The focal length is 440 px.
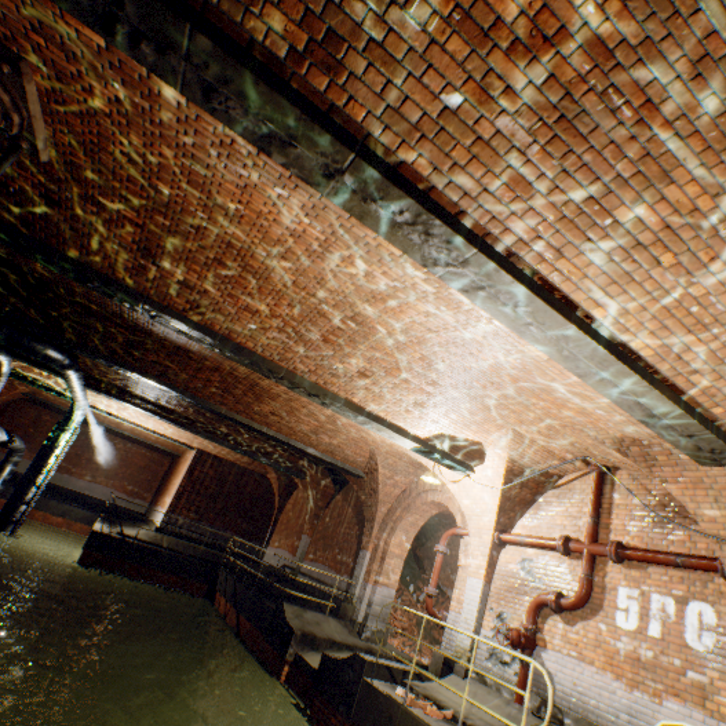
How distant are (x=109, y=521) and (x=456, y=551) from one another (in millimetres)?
17385

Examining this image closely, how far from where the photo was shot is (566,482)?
8772 millimetres

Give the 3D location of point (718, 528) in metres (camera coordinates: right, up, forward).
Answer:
(4.87, -2.27, 5.79)

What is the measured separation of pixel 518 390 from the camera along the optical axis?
6577mm

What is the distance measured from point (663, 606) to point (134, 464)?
95.9 feet

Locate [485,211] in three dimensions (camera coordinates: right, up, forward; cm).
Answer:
(100, 122, 362)

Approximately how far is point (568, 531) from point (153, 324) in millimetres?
9182

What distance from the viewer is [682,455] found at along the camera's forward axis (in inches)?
235

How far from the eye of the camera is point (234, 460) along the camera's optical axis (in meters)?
21.4

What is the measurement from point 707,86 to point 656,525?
6.68 meters

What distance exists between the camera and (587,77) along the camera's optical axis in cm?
278

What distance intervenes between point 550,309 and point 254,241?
354cm

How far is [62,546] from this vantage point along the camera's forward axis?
2374 centimetres

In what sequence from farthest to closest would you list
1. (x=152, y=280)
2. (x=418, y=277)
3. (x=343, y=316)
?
(x=152, y=280) → (x=343, y=316) → (x=418, y=277)

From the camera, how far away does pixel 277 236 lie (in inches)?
207

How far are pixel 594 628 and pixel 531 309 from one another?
19.8 ft

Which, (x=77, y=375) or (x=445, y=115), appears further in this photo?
(x=77, y=375)

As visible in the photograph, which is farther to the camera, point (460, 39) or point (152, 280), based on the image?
point (152, 280)

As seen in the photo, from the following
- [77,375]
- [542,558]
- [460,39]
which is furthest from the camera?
[77,375]

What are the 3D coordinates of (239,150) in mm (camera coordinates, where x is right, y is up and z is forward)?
(-1088, 1860, 4020)

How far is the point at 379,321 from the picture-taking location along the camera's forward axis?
6.22 meters

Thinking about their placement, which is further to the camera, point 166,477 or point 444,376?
point 166,477

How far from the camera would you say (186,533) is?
19.8 m
